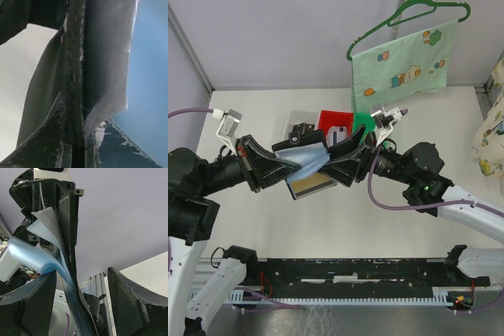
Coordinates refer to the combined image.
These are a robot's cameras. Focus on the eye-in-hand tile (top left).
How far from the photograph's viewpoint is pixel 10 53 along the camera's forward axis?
743mm

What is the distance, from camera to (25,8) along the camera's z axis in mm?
212

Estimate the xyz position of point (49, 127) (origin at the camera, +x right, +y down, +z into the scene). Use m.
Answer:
(-0.009, 0.011, 0.100)

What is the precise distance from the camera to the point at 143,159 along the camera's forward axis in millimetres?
81

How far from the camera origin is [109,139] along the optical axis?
92mm

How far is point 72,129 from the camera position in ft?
0.33

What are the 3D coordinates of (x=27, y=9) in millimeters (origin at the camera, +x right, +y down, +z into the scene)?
(-33, -43, 216)

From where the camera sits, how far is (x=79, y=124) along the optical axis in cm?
10.2

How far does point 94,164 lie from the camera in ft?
0.25

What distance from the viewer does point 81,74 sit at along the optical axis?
0.11 m

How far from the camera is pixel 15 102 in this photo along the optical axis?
68.1cm
